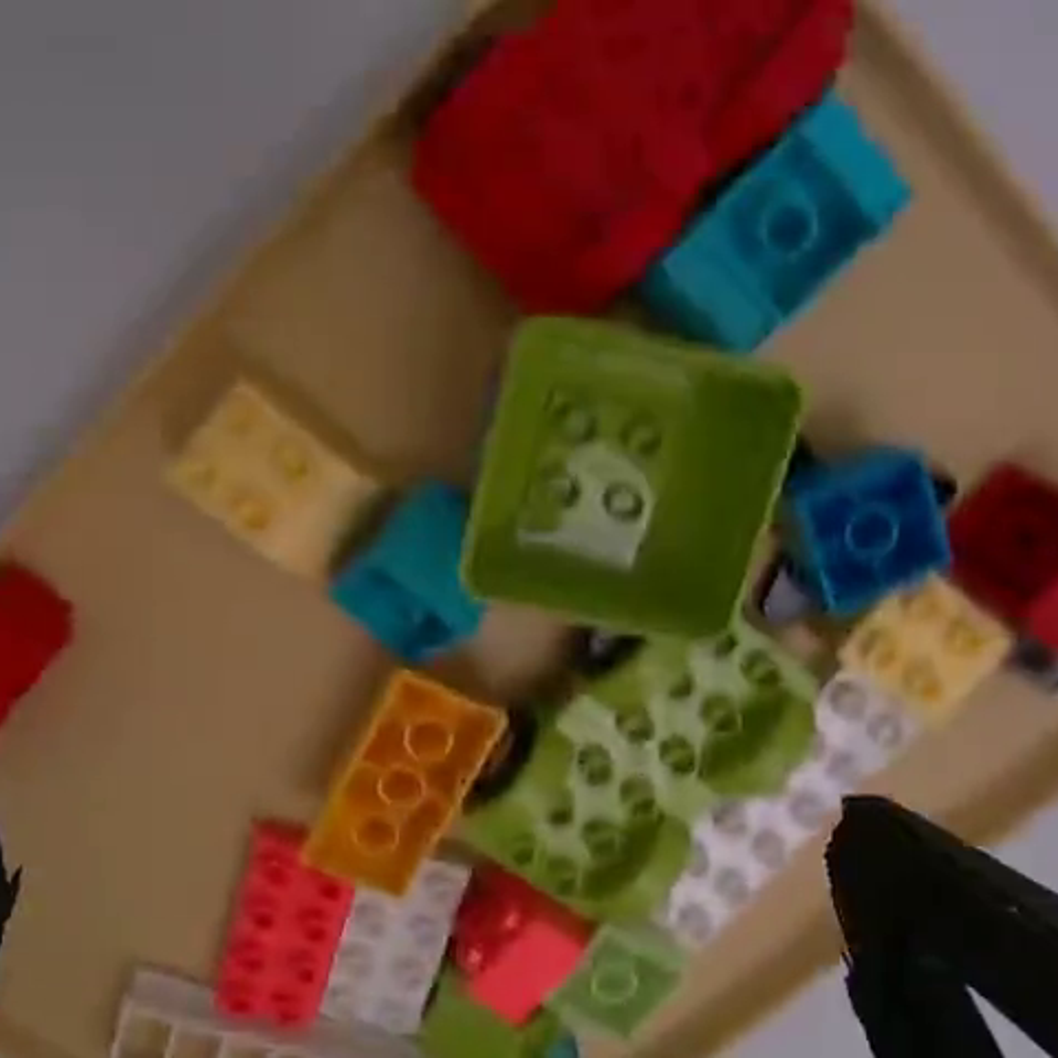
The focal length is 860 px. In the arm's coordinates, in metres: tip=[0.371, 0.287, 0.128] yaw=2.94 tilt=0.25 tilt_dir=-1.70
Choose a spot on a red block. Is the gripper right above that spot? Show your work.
Red block: at (289, 915)
Going straight down, the gripper lands at: (430, 577)
Gap right in the picture: about -0.042 m
Gap up in the picture: about -0.112 m
Picture right, in the arm's axes = (cos(yaw), sin(yaw)) = (cos(2.94), sin(2.94)) = (-0.980, 0.200)
Picture up, in the arm's axes = (-sin(yaw), cos(yaw)) = (-0.200, -0.980)
Move = gap right * picture right + gap up * picture up = -0.042 * (-0.980, 0.200) + (-0.112) * (-0.200, -0.980) = (0.064, 0.101) m
New position = tip + move = (0.371, 0.287) + (0.064, 0.101) = (0.435, 0.388) m
Length of the move = sqrt(0.064^2 + 0.101^2) = 0.120 m
Lined up (within 0.02 m)? 0.120 >= 0.02, so no
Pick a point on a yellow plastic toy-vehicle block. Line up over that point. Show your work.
Yellow plastic toy-vehicle block: at (402, 787)
Going straight down, the gripper lands at: (430, 577)
Gap right in the picture: about -0.008 m
Gap up in the picture: about -0.063 m
Picture right, in the arm's axes = (cos(yaw), sin(yaw)) = (cos(2.94), sin(2.94)) = (-0.980, 0.200)
Picture up, in the arm's axes = (-sin(yaw), cos(yaw)) = (-0.200, -0.980)
Move = gap right * picture right + gap up * picture up = -0.008 * (-0.980, 0.200) + (-0.063) * (-0.200, -0.980) = (0.020, 0.060) m
New position = tip + move = (0.371, 0.287) + (0.020, 0.060) = (0.391, 0.347) m
Length of the move = sqrt(0.020^2 + 0.060^2) = 0.063 m
Lined up already (within 0.02 m)? 0.063 >= 0.02, so no
